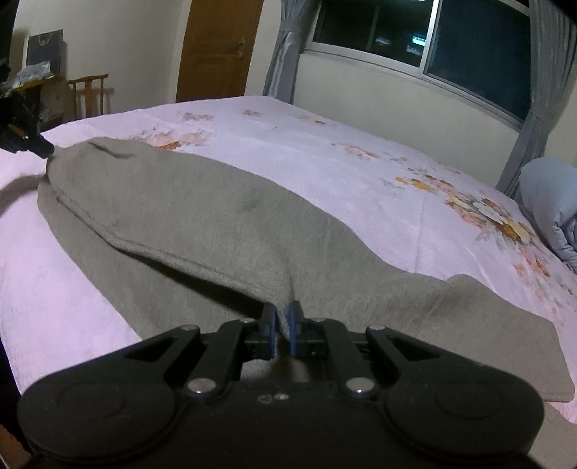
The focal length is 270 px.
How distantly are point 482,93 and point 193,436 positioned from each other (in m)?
1.945

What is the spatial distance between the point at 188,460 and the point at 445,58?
195.1cm

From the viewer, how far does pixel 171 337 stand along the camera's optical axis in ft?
0.264

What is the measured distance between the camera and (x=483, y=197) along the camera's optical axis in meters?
0.726

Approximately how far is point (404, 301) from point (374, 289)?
0.024m

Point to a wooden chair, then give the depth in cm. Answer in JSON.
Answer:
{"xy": [88, 94], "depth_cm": 137.2}

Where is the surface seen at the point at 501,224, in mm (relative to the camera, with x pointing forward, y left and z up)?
(530, -567, 61)

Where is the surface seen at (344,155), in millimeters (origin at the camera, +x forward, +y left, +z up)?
(628, -149, 229)

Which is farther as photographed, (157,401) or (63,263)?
(63,263)

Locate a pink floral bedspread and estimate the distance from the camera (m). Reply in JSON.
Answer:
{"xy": [361, 173], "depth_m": 0.537}

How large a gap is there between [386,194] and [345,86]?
4.622ft

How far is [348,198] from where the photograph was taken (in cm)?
42.1

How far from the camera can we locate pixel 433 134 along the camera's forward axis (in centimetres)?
136.4

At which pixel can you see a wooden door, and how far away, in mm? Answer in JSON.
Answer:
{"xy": [220, 47], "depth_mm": 1705}

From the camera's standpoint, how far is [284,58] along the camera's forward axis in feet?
4.708

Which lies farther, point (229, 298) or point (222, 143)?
point (222, 143)

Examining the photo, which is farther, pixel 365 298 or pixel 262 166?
pixel 262 166

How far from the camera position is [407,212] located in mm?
426

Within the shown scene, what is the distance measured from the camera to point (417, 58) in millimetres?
1237

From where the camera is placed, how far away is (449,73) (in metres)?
1.179

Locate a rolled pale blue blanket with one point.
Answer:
(552, 206)
